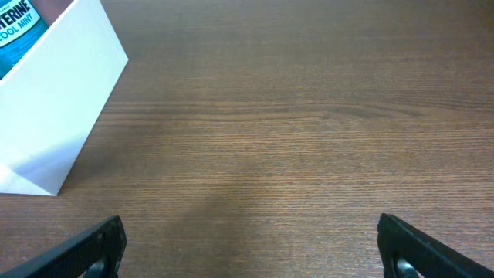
(1) The teal mouthwash bottle at (23, 25): offset from the fingertips, in the hand frame?
Options: right: 0.207 m / up: 0.070 m / forward: 0.181 m | left: 0.207 m / up: 0.070 m / forward: 0.181 m | right: 0.207 m / down: 0.070 m / forward: 0.181 m | left: 0.207 m / down: 0.070 m / forward: 0.181 m
Solution: left: 0.207 m / up: 0.070 m / forward: 0.181 m
